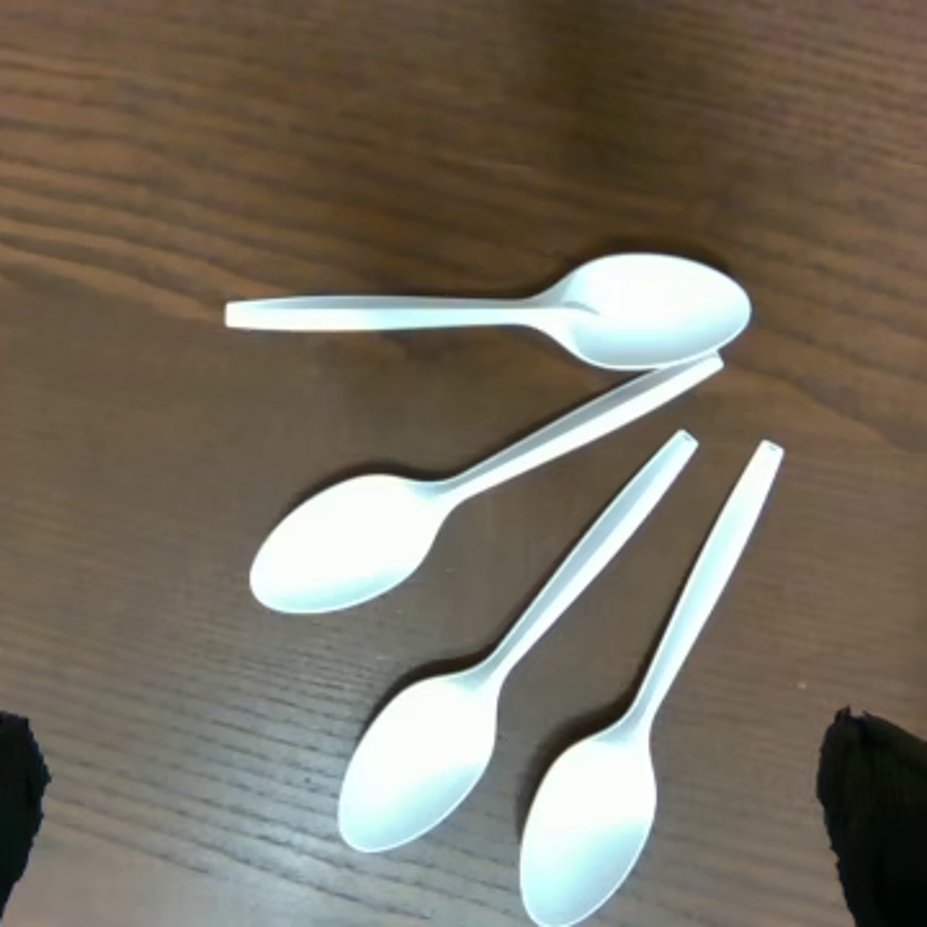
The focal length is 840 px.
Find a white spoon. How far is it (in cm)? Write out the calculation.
Location: (348, 544)
Edge pixels: (252, 591), (720, 358)
Size in the image = √((720 - 252)² + (591 - 358)²) = 523 px
True size ≈ 17.1 cm
Distance from the camera = focal length × true size / size in the image = 840 × 17.1 / 523 = 27.5 cm
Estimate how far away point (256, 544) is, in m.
0.277
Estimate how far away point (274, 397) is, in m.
0.279
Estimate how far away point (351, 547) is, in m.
0.269
